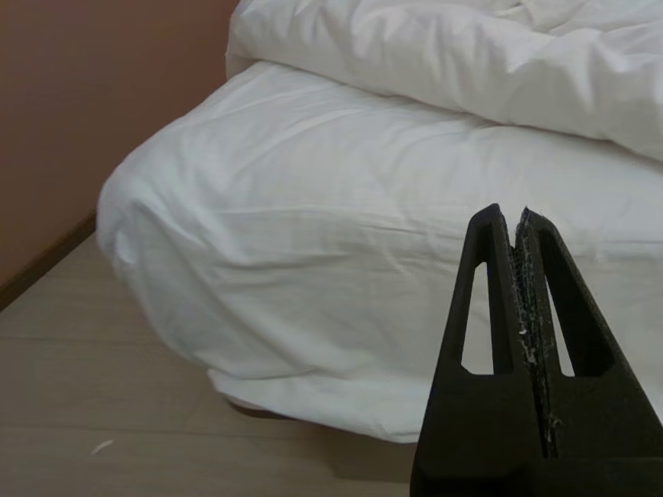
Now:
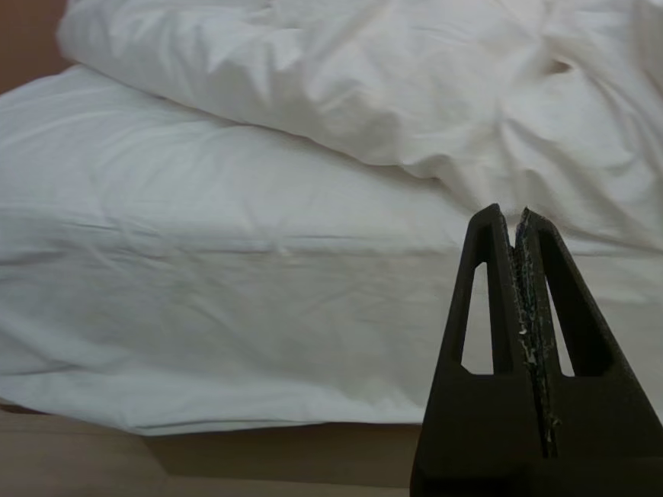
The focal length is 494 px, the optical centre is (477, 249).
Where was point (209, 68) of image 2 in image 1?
[508, 67]
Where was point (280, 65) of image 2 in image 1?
[619, 66]
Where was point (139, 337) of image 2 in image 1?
[400, 342]
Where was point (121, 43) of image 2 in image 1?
[364, 42]
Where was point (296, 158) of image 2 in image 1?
[592, 160]
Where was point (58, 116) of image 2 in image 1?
[304, 115]
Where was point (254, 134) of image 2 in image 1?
[528, 135]
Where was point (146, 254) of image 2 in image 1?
[446, 259]
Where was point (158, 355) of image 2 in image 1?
[412, 361]
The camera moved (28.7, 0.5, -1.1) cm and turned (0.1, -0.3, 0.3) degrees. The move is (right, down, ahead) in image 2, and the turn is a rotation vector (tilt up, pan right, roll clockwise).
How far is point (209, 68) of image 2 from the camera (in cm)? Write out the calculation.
Match in image 1: (508, 67)
Lens distortion: small
With the camera's turn undone = (508, 67) rotated by (-0.1, 0.3, -0.3) degrees = (510, 68)
Parallax in x = 510 - 209 = 301 px
Pixels from centre = 510 - 477 = 33 px
Depth = (focal length · move right - pixels from centre · move ahead) / parallax = (494 · 28.7 - 33 · (-1.1)) / 301 = (14177.8 - (-36.3)) / 301 = 14214.1 / 301 = 47.2 cm
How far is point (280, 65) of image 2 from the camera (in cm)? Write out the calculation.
Match in image 1: (619, 66)
Lens distortion: small
With the camera's turn undone = (619, 66) rotated by (-0.1, 0.3, -0.3) degrees = (621, 66)
Parallax in x = 621 - 280 = 341 px
Pixels from centre = 621 - 477 = 144 px
Depth = (focal length · move right - pixels from centre · move ahead) / parallax = (494 · 28.7 - 144 · (-1.1)) / 341 = (14177.8 - (-158.4)) / 341 = 14336.2 / 341 = 42.0 cm
